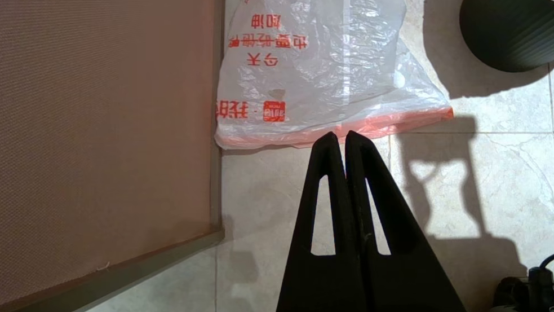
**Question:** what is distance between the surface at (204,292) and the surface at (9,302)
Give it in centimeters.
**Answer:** about 46.0 cm

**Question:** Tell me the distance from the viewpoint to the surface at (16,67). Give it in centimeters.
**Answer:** about 21.9 cm

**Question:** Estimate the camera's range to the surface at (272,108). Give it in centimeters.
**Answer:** about 59.6 cm

